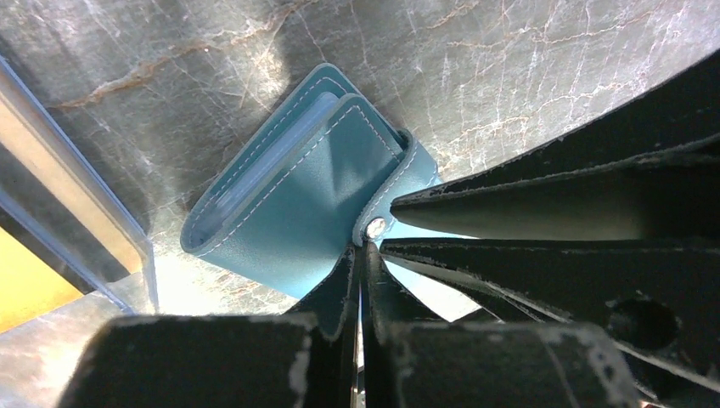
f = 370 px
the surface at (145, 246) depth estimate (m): 0.12
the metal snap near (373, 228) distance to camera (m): 0.14
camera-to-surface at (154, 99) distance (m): 0.10
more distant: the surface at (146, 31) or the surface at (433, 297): surface at (433, 297)
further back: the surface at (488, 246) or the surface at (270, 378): surface at (488, 246)
